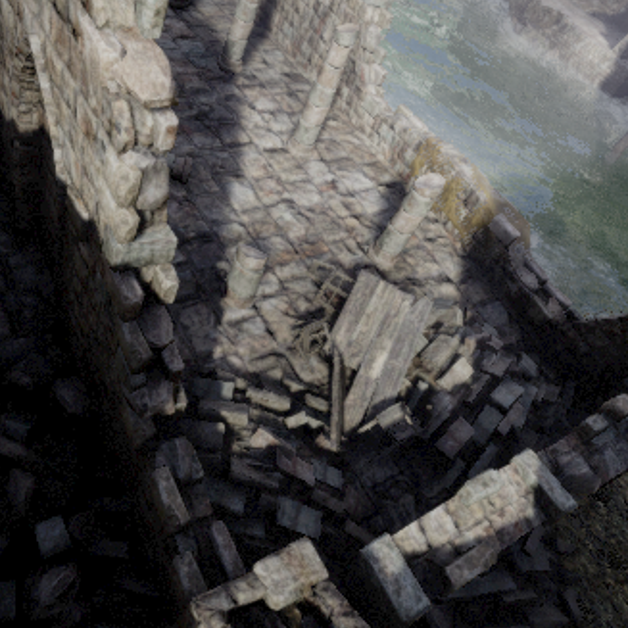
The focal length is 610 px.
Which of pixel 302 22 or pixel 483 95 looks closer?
pixel 302 22

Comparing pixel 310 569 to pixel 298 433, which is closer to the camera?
pixel 310 569

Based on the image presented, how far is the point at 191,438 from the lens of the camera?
28.0 ft

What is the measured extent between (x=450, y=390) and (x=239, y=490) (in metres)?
4.63

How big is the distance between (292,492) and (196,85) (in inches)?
436

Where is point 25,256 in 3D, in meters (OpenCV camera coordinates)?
(-4.91, -0.98, 9.89)

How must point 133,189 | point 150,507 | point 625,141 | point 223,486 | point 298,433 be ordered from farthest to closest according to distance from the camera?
point 625,141, point 298,433, point 223,486, point 150,507, point 133,189

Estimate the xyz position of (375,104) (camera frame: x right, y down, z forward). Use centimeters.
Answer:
(154, -555, 1612)

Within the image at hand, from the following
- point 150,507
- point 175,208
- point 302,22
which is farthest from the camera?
point 302,22

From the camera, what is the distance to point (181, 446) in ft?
23.4

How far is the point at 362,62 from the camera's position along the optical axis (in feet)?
53.1

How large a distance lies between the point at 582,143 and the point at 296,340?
2483cm

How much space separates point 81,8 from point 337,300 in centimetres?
772

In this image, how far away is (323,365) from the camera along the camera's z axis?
11.1 m

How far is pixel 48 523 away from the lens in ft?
23.3

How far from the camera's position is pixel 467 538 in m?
7.61

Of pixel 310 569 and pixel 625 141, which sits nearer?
pixel 310 569

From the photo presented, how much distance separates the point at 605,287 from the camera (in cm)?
2251

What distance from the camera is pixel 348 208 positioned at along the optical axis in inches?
569

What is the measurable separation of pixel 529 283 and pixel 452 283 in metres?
1.63

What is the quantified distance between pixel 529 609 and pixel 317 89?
10711 mm

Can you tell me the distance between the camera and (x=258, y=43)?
17.9 meters

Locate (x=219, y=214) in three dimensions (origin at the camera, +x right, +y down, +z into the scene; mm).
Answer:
(-2019, -2112, 12596)
